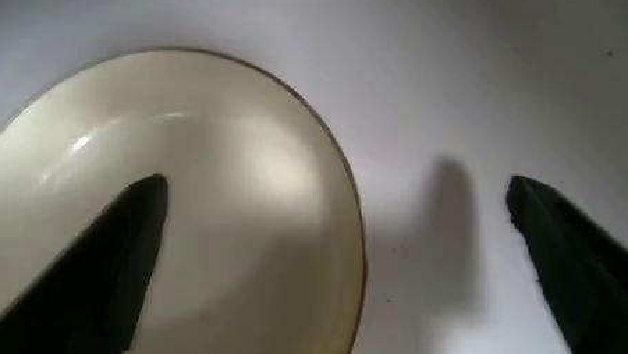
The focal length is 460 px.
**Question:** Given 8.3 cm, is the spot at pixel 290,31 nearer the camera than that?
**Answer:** No

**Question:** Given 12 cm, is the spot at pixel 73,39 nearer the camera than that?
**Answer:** No

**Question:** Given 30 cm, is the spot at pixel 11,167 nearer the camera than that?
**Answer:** Yes

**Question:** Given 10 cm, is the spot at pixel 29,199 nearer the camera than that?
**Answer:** No

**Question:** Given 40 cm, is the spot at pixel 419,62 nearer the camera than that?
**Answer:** Yes

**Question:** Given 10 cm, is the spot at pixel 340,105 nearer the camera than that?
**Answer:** No

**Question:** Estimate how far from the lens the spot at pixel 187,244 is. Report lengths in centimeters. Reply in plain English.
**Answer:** From where the picture was taken, the spot at pixel 187,244 is about 16.2 cm away.

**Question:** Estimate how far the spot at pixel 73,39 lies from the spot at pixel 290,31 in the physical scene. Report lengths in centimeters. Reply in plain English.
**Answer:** The distance of the spot at pixel 290,31 from the spot at pixel 73,39 is about 9.3 cm.

